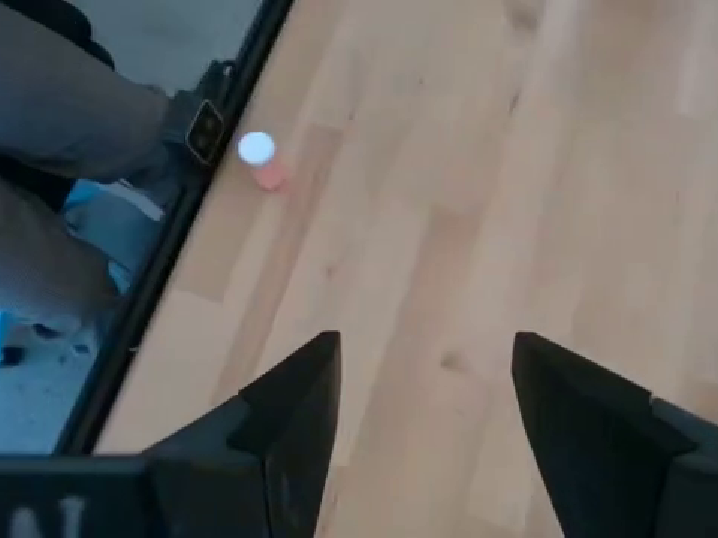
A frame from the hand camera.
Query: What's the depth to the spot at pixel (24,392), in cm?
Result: 117.1 cm.
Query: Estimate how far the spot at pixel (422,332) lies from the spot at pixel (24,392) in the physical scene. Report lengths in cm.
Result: 116.2 cm.
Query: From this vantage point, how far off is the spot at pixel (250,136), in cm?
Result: 37.5 cm.
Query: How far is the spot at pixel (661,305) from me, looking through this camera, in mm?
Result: 398 mm.
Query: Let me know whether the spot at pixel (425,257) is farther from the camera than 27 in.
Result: No.
